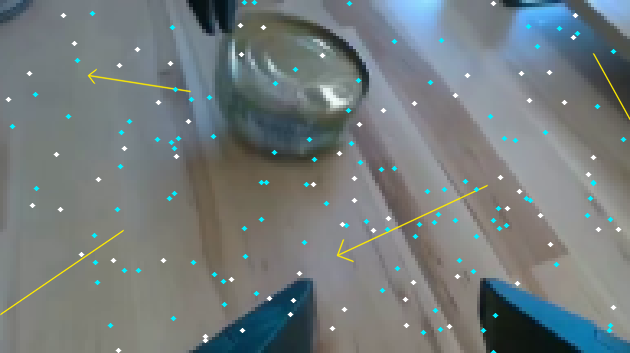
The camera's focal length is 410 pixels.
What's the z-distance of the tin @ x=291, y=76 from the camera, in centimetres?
21.4 centimeters
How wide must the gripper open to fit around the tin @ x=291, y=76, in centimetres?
7.8 centimeters
